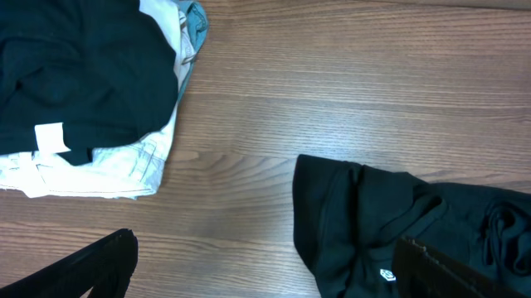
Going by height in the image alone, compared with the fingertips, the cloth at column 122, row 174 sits higher.
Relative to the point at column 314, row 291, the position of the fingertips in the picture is higher.
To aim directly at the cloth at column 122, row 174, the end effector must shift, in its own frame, down.
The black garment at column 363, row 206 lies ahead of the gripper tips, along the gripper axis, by 202 mm.
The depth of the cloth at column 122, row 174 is 306 mm.
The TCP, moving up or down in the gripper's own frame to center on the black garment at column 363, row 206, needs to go 142 mm down.
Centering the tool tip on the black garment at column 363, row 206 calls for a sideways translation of 123 mm to the right.
